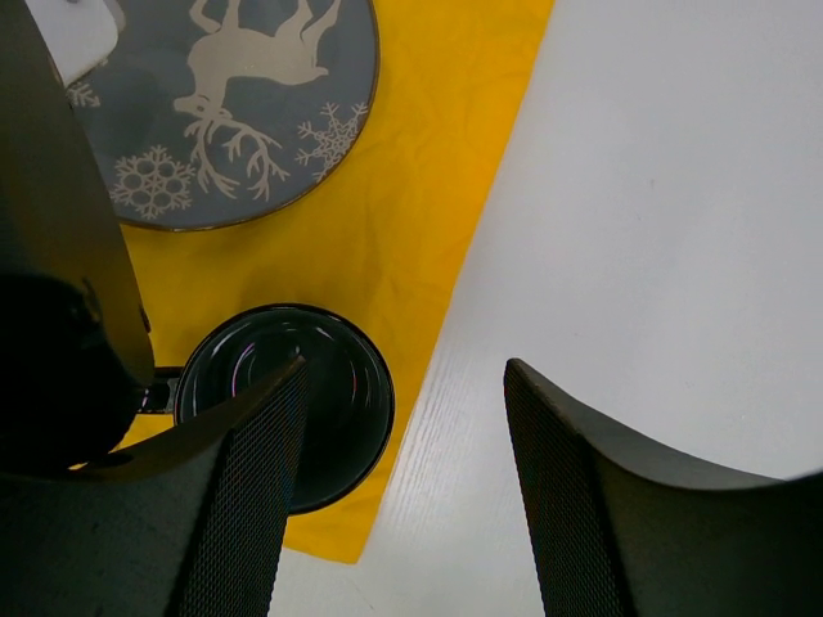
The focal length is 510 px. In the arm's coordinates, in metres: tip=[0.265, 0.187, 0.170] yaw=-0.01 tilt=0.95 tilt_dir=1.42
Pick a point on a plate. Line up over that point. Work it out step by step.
Plate: at (224, 106)
Where the gripper would land: (375, 358)
Error right in the picture ≈ -0.078 m
Error up in the picture ≈ 0.139 m
Picture right, in the arm's axes = (cos(yaw), sin(yaw)) = (cos(-0.01), sin(-0.01)) = (1.000, -0.010)
Picture up, in the arm's axes = (-sin(yaw), cos(yaw)) = (0.010, 1.000)
Move = error right × picture right + error up × picture up = -0.078 × (1.000, -0.010) + 0.139 × (0.010, 1.000) = (-0.077, 0.140) m
Goal = tip + move = (0.265, 0.187) + (-0.077, 0.140) = (0.188, 0.327) m
Distance to move = √((-0.077)² + 0.140²) = 0.160 m
Already lined up (within 0.02 m)? 0.160 ≥ 0.02, so no
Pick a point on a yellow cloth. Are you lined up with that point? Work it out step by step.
Yellow cloth: at (369, 250)
Where the gripper would land: (375, 358)
Error right in the picture ≈ 0.005 m
Error up in the picture ≈ 0.061 m
Picture right, in the arm's axes = (cos(yaw), sin(yaw)) = (cos(-0.01), sin(-0.01)) = (1.000, -0.010)
Picture up, in the arm's axes = (-sin(yaw), cos(yaw)) = (0.010, 1.000)
Move = error right × picture right + error up × picture up = 0.005 × (1.000, -0.010) + 0.061 × (0.010, 1.000) = (0.006, 0.061) m
Goal = tip + move = (0.265, 0.187) + (0.006, 0.061) = (0.271, 0.248) m
Distance to move = √(0.006² + 0.061²) = 0.061 m
Lined up (within 0.02 m)? 0.061 ≥ 0.02, so no
